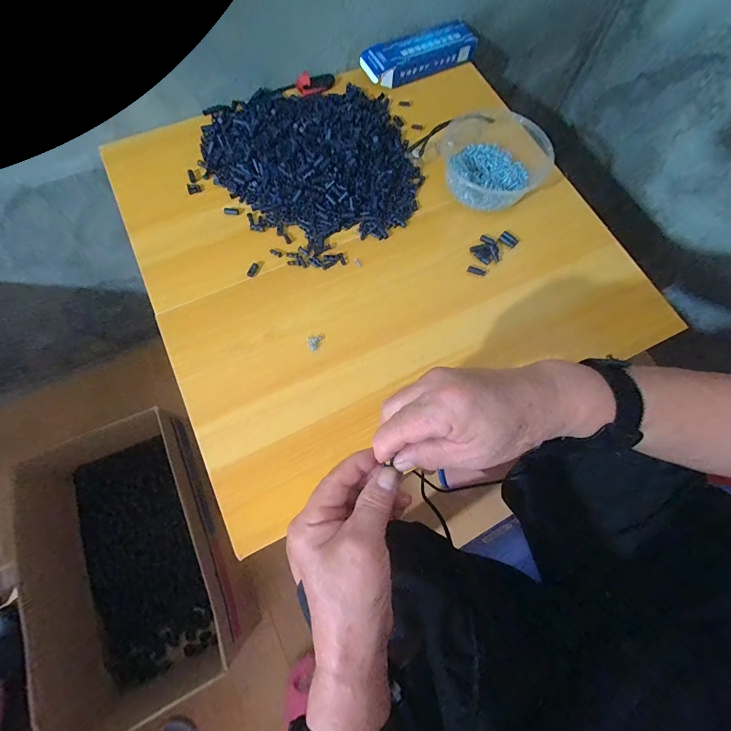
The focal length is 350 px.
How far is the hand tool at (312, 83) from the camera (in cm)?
53.0
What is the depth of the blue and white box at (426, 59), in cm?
54.8
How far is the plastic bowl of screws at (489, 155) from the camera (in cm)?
48.9
